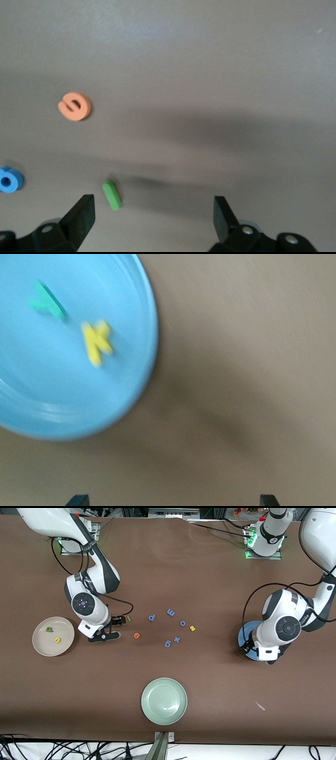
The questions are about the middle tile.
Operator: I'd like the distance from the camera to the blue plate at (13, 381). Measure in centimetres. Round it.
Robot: about 27 cm
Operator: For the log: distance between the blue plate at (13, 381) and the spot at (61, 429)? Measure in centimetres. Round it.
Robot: about 6 cm
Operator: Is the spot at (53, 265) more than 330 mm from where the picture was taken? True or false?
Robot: false
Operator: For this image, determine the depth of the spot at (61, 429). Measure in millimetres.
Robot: about 261 mm
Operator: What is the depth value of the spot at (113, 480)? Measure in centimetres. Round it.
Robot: about 29 cm
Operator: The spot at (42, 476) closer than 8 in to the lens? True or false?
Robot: false
